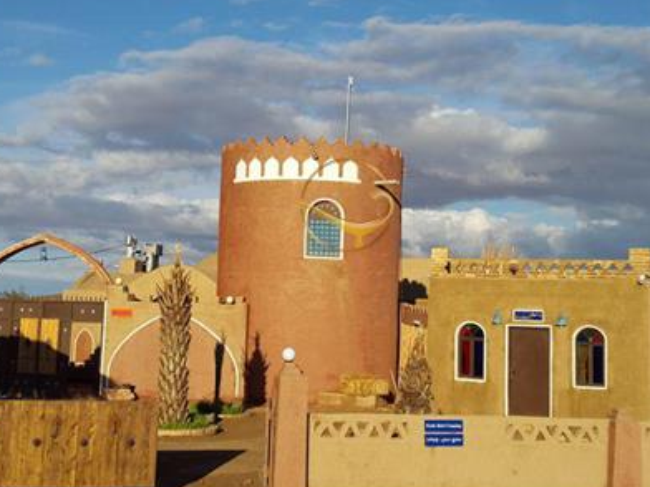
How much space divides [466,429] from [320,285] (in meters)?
12.9

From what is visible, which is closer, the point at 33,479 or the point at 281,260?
the point at 33,479

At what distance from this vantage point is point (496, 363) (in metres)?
24.2

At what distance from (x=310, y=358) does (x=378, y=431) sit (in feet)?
41.5

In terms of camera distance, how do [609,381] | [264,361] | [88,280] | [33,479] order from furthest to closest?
[88,280], [264,361], [609,381], [33,479]

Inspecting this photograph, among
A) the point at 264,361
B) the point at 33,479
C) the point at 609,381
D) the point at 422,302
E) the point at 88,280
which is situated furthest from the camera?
the point at 88,280

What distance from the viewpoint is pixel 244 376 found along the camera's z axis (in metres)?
27.6

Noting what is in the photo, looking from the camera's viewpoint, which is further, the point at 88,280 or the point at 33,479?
the point at 88,280

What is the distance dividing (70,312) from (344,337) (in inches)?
294

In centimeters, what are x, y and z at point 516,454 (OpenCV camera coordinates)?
(286, 316, 1538)

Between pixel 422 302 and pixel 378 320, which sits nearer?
pixel 378 320

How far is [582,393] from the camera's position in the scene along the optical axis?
77.0 ft

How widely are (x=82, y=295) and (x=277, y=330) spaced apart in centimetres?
622

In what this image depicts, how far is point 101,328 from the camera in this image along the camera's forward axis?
27.6 metres

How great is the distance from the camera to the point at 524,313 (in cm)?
2406

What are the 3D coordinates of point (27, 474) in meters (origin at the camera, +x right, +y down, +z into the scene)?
(-4.37, 3.39, 15.27)

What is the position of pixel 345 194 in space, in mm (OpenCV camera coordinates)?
(571, -1343, 28122)

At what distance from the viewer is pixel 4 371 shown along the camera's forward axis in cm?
2841

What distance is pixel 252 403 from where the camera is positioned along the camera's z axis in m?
27.8

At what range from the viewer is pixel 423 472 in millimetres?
15204

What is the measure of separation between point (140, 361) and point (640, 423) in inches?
601

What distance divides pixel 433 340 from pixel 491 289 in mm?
1920

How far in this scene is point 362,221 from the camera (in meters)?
28.2
